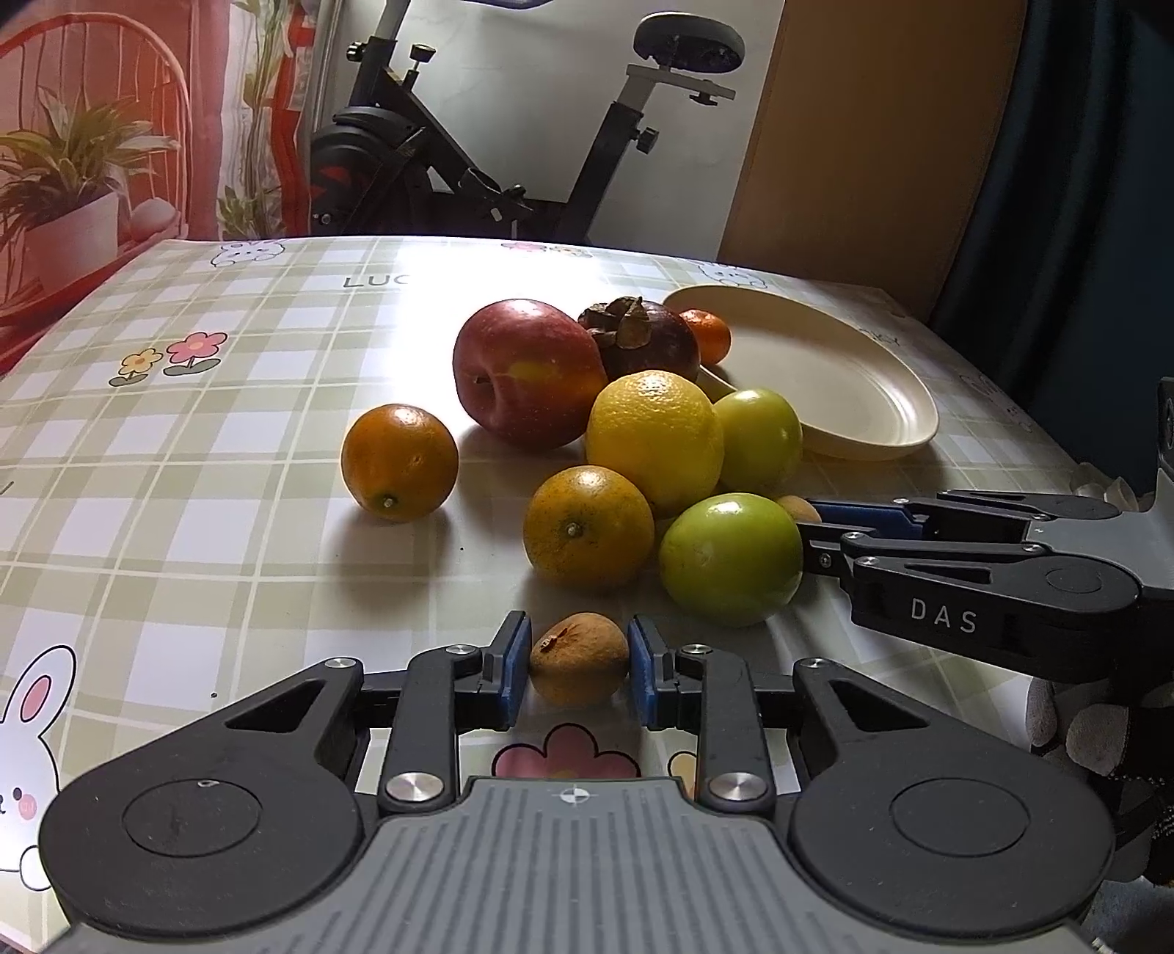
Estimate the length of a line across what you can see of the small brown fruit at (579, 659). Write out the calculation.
Physical span ≈ 2.5 cm
Edges: (579, 613), (579, 706)
Apparent span = 706 − 613 = 93 px
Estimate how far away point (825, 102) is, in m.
0.503
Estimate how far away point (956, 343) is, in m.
0.596
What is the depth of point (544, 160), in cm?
120.0
